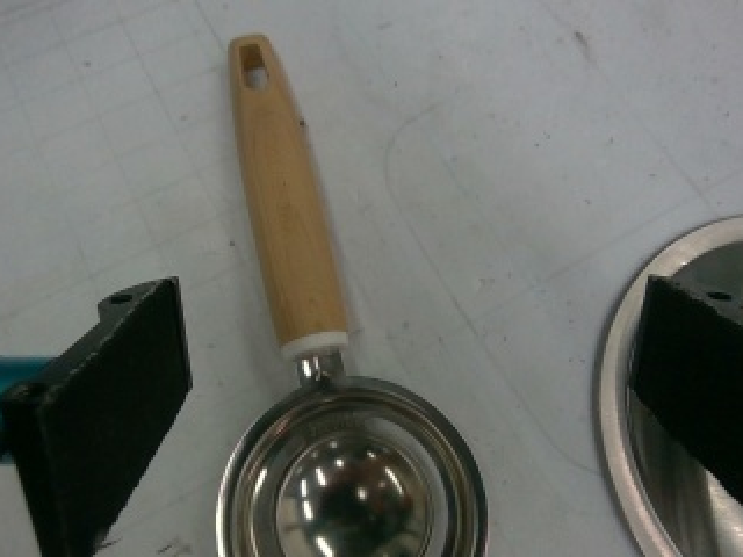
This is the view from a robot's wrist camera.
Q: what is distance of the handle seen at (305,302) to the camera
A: Close to 14.7 centimeters.
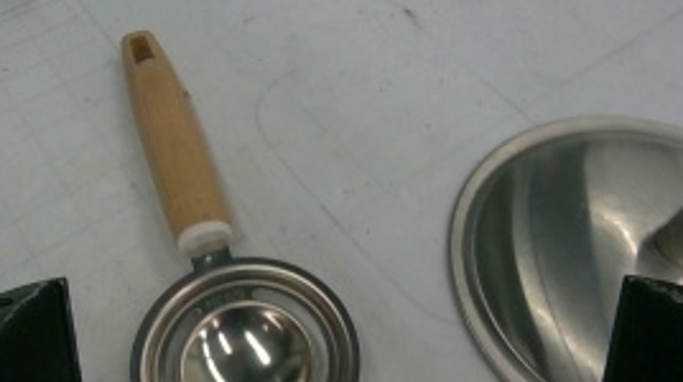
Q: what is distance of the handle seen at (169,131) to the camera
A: Close to 21.6 centimeters.
